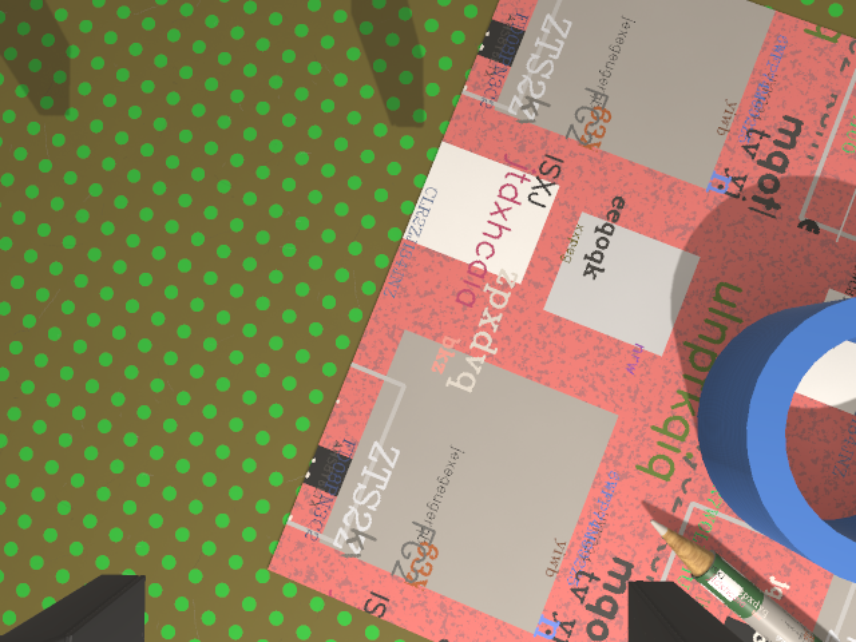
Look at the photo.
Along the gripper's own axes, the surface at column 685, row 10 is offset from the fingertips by 12.0 centimetres right, 20.6 centimetres up and 14.6 centimetres forward.
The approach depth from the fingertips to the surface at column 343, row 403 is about 14.6 centimetres.
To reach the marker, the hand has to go right.
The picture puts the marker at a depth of 26.1 centimetres.
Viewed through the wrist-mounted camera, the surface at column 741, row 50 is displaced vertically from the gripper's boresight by 18.7 centimetres up.
